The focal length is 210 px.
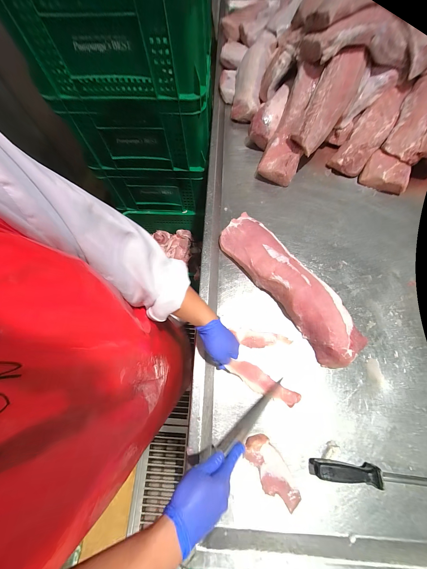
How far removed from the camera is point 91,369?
8.61 inches

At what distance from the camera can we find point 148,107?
0.660 meters

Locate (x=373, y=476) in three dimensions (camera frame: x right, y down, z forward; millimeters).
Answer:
(311, 374, 409)

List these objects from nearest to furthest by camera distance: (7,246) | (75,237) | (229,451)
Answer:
(7,246) < (75,237) < (229,451)

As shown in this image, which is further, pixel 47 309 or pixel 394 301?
pixel 394 301

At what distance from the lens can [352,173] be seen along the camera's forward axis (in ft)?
2.407

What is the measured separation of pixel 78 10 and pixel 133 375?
0.809 metres

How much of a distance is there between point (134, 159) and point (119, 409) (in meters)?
0.899

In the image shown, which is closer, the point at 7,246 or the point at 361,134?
the point at 7,246

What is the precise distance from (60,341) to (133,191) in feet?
3.230

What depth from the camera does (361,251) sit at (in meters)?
0.634

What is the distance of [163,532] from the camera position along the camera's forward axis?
11.01 inches

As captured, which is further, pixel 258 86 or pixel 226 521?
pixel 258 86

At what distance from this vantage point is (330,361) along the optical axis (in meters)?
0.491

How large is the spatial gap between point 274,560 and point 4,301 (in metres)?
0.582

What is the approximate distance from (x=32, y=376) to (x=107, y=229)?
19.0 centimetres

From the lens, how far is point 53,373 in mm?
185

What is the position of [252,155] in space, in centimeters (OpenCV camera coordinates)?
(14.7, -48.9, 79.8)

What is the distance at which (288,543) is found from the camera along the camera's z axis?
0.386 meters

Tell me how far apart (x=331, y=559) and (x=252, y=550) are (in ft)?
0.455

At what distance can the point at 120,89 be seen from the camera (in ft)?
2.049

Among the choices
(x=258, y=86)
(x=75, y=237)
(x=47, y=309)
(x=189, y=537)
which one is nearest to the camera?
(x=47, y=309)

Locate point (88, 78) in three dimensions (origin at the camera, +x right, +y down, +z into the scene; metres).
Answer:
(-0.356, -0.585, 0.598)
